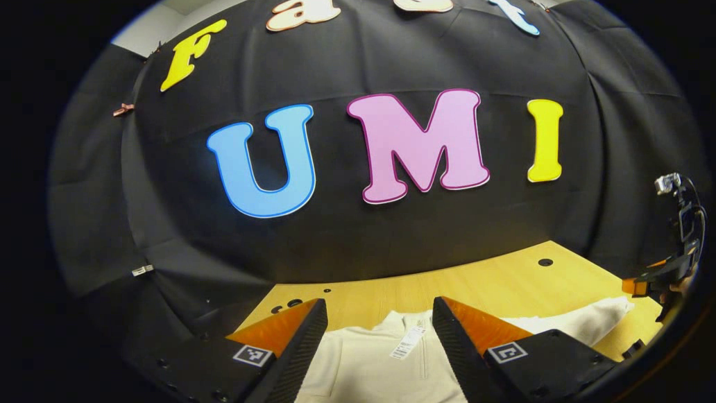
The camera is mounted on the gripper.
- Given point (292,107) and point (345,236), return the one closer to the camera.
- Point (292,107), it seems.
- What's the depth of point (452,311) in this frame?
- Maybe 10.8cm.
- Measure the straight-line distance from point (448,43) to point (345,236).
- I'd say 71.2cm.
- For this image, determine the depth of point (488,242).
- Somewhere near 60.2cm.
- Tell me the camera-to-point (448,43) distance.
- It's roughly 43.3cm from the lens.
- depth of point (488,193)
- Somewhere near 55.2cm.
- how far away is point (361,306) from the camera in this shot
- About 56.7cm from the camera.
